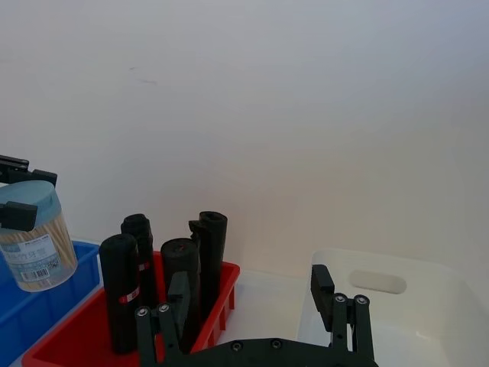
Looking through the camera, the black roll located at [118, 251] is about 14 in away.
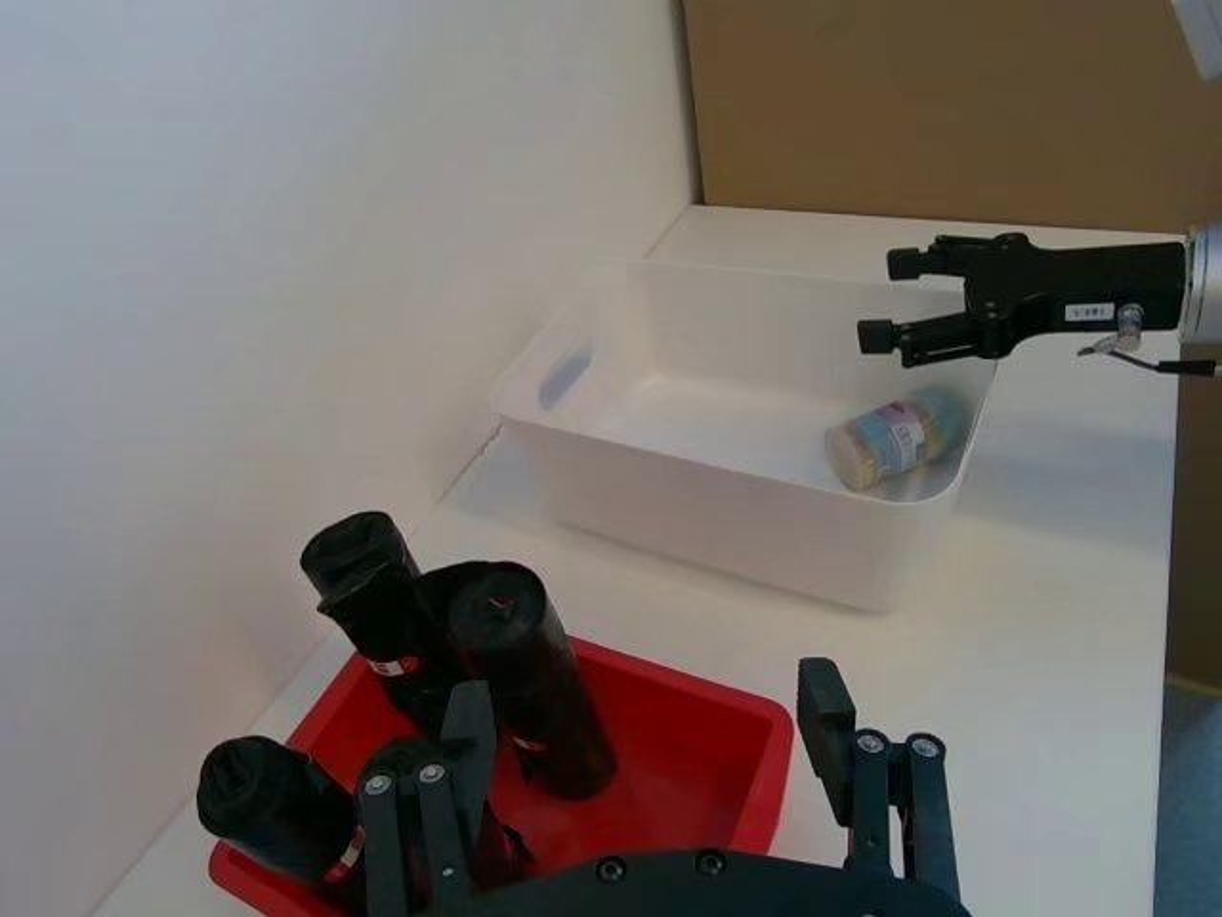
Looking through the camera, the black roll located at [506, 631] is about 12 in away.
